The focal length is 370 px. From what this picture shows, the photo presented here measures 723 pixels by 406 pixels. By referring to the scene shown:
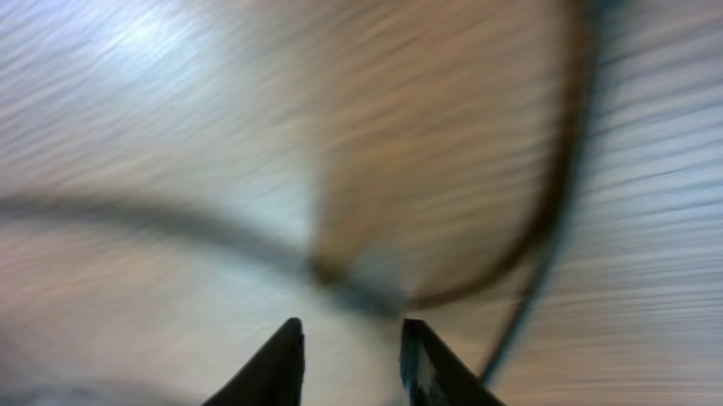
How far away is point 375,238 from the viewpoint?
8.3cm

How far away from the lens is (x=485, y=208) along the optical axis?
76 mm

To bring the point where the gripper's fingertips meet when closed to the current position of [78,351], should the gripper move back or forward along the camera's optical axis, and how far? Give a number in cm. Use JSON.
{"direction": "forward", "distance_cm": 3.1}

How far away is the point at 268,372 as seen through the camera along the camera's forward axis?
64 mm

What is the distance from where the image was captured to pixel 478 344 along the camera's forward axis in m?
0.104

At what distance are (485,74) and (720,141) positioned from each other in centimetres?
4.3

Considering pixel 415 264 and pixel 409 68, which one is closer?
pixel 409 68

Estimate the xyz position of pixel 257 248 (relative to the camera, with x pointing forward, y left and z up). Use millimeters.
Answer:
(88, 24, -11)

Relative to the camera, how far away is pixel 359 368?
0.383ft

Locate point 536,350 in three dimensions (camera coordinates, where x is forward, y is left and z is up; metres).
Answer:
(0.104, -0.051, -0.042)

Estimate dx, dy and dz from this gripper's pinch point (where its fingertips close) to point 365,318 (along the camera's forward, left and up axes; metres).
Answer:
(0.006, -0.002, 0.003)

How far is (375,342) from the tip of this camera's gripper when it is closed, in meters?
0.015

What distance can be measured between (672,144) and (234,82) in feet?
0.258

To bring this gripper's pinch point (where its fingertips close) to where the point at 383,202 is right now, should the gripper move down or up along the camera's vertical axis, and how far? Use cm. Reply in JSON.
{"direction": "up", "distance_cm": 3.5}

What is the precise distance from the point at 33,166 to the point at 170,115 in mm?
38

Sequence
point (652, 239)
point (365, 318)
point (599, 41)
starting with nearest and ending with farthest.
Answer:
point (599, 41)
point (652, 239)
point (365, 318)

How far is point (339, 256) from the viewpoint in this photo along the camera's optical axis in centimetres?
8.8

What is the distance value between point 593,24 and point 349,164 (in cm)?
4.6

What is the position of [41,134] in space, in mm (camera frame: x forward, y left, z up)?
(75, 65, 14)

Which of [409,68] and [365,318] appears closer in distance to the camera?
[409,68]

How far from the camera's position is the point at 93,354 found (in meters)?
0.127

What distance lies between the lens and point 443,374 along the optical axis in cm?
6.4

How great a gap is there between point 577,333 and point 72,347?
6.31 inches

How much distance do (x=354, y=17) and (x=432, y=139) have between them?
0.98 inches

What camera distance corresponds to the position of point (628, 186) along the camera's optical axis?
7.0 cm

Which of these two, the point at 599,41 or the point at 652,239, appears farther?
the point at 652,239

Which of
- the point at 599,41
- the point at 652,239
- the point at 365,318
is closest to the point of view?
the point at 599,41
